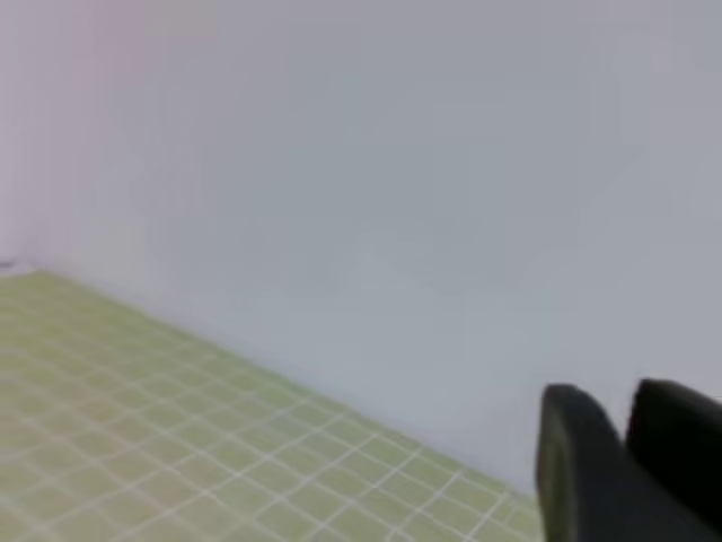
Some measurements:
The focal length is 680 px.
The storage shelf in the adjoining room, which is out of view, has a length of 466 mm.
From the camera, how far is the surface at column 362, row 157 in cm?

69.8cm

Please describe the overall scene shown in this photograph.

The photograph shows a plain, pale vertical surface rising behind a flat greenish surface marked with a grid of light lines. Dark, blurred shapes, probably parts of the gripper, enter the view at the lower right. The image is somewhat blurry, and no other distinct objects are apparent.

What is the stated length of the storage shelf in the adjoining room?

466 mm

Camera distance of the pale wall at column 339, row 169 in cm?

71.7cm

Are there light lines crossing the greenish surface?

Yes, there are.

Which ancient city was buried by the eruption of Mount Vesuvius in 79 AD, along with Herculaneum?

Pompeii

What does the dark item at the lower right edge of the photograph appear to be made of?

It appears to be made of dark plastic or rubber.

